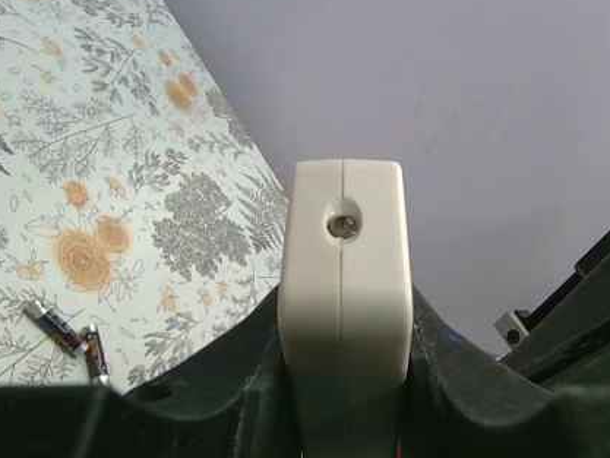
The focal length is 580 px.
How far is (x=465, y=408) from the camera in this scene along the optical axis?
0.215 feet

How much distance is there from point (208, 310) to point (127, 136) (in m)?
0.170

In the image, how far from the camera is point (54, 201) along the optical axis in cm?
41.0

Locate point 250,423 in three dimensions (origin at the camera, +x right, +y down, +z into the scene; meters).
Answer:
(-0.006, 0.023, 0.069)

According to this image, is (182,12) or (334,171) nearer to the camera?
(334,171)

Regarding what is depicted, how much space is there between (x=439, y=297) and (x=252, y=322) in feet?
2.328

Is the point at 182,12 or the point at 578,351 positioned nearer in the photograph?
the point at 578,351

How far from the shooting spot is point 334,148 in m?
0.768

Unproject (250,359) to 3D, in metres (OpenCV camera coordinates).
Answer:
(-0.008, 0.020, 0.091)

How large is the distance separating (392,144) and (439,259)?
169mm

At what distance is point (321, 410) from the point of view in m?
0.099

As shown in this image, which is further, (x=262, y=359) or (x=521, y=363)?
(x=521, y=363)

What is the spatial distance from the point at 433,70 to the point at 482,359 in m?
0.666

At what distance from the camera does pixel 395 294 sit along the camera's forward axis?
8.4 cm

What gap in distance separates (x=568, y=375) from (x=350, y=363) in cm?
10.5

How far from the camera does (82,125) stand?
1.557 feet

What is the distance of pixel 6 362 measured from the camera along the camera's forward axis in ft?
1.059

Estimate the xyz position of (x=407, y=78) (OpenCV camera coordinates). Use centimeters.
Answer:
(13.0, -19.1, 71.5)

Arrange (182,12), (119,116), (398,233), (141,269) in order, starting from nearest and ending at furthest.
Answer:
1. (398,233)
2. (141,269)
3. (119,116)
4. (182,12)

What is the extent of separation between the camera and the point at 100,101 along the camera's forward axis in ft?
1.673

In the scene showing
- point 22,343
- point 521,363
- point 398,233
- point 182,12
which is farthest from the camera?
point 182,12

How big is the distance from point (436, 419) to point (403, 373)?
0.071 feet

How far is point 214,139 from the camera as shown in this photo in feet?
2.147
